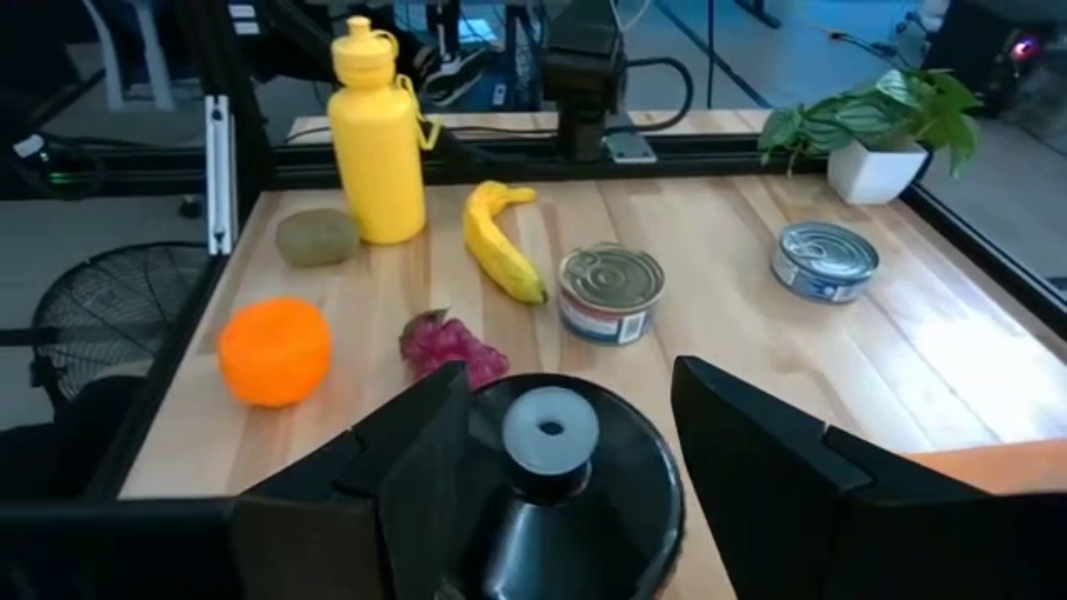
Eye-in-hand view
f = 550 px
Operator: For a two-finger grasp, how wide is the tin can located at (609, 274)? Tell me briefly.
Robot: 7.7 centimetres or so.
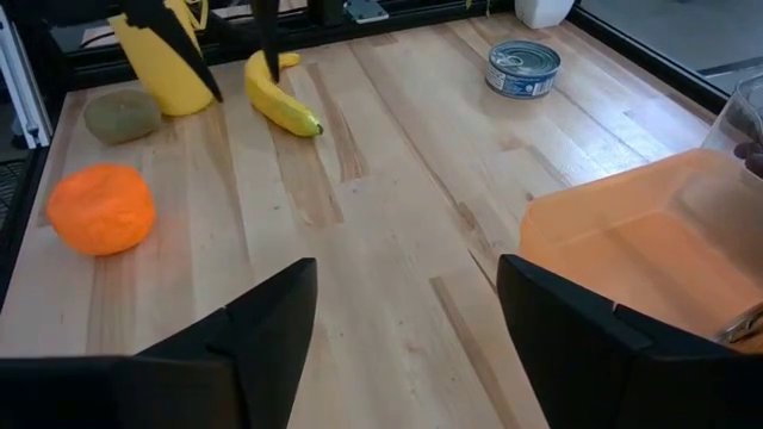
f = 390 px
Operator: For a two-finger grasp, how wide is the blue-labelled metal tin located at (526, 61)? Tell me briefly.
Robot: 7.9 centimetres or so.
